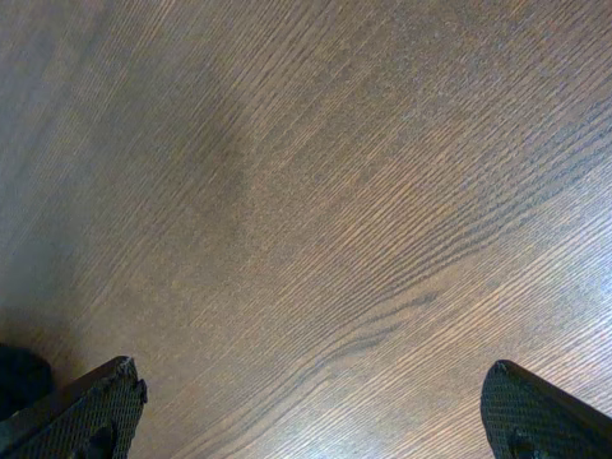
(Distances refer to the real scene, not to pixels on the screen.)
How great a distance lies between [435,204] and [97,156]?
0.882 feet

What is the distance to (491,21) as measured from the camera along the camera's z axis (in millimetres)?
233

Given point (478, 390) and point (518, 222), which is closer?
point (518, 222)

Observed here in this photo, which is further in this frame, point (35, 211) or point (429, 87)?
point (35, 211)

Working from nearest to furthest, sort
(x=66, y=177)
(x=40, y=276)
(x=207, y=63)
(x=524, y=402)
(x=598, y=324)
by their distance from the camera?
(x=524, y=402) → (x=598, y=324) → (x=207, y=63) → (x=66, y=177) → (x=40, y=276)

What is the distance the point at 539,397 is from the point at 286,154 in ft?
0.773

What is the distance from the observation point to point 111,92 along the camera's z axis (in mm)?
325

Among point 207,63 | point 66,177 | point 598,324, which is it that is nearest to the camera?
point 598,324

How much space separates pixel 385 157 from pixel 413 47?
68 mm

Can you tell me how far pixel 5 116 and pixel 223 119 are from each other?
0.716ft

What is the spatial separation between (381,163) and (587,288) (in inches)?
5.63

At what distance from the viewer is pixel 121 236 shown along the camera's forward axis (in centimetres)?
34.6

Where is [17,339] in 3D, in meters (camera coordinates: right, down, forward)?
(-0.288, 0.110, 0.412)

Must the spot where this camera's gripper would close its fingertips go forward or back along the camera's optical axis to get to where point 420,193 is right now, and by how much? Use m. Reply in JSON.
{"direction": "forward", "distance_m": 0.167}

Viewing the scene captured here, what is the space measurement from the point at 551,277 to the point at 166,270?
276 mm

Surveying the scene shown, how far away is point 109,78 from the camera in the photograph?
12.73 inches

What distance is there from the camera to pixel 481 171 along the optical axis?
24.8cm

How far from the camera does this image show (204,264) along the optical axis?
324 millimetres

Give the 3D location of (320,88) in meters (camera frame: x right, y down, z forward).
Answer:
(0.010, -0.093, 0.271)

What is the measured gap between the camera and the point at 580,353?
0.814 feet

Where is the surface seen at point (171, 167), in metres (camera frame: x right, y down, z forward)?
(-0.103, -0.048, 0.319)

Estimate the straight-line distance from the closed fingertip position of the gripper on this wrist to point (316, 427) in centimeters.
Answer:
25.2

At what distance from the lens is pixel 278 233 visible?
0.981 ft

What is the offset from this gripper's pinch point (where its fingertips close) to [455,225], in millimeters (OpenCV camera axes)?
(93, -37, 164)

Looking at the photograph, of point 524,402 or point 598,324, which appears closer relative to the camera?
point 524,402

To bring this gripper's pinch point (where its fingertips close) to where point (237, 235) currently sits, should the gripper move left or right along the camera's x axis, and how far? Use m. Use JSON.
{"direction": "left", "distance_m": 0.052}

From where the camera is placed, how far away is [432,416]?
0.937 feet
